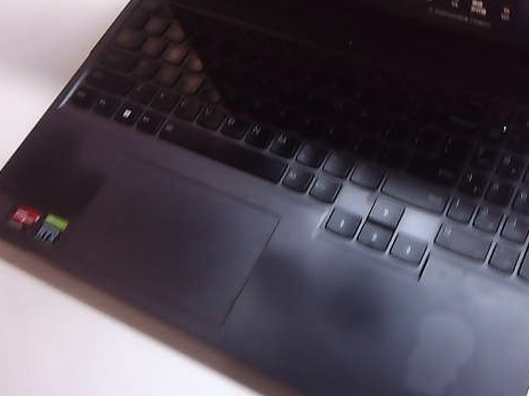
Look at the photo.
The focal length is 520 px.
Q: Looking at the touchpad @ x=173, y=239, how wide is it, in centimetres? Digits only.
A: 8.0
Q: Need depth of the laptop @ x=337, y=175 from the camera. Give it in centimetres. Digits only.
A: 32.0
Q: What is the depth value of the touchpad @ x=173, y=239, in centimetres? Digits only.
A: 31.7
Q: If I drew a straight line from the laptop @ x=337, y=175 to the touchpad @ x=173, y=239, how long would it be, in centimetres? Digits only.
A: 10.8
